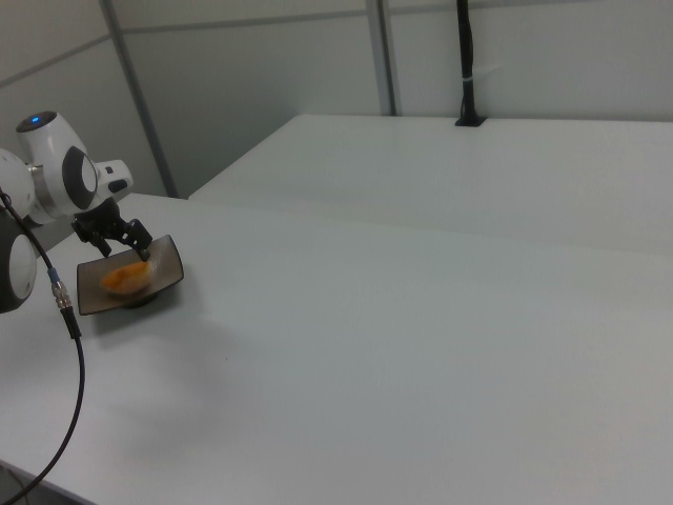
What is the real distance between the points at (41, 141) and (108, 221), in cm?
21.3
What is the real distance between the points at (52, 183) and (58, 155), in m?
0.052
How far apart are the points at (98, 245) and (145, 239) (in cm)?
11.6
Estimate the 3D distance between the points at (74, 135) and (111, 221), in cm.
18.3
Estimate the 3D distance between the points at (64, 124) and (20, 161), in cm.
27.0
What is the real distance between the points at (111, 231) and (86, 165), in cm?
20.2
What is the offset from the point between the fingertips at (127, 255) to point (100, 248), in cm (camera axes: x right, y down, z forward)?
-5.1, -1.3, -1.3
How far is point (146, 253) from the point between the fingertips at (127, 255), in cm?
5.9
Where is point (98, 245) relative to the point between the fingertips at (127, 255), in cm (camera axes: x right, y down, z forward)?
-5.3, -1.9, -1.7
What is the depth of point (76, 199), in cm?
101.3
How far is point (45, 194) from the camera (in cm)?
99.5
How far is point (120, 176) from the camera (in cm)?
115.0
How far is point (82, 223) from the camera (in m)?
1.182
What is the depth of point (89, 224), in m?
1.177
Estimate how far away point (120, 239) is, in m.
1.225
